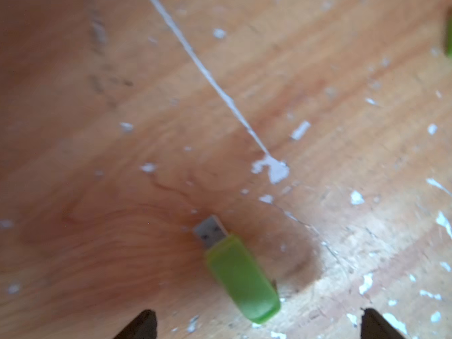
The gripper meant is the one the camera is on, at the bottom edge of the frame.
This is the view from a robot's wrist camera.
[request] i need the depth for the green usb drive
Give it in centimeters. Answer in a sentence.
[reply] The depth of the green usb drive is 9.8 centimeters.
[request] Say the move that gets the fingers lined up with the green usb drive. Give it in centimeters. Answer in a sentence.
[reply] You point straight at the green usb drive after moving 0.8 centimeters to the left and 1.3 centimeters up.
